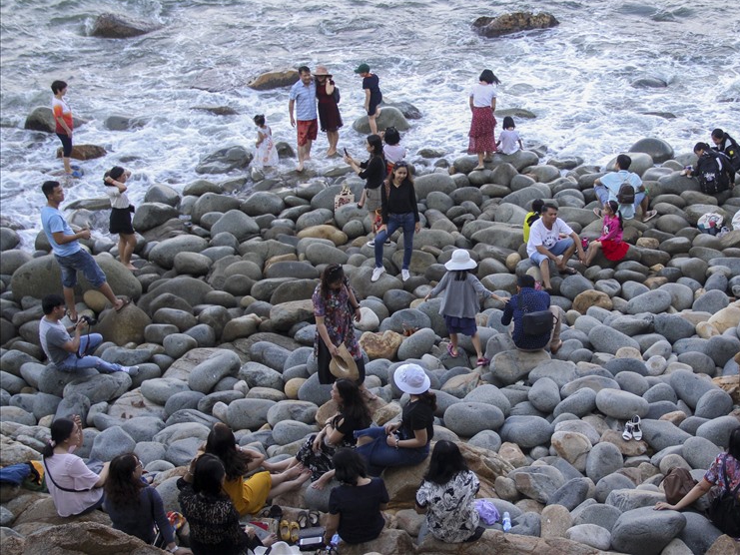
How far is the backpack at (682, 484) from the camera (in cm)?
678.9
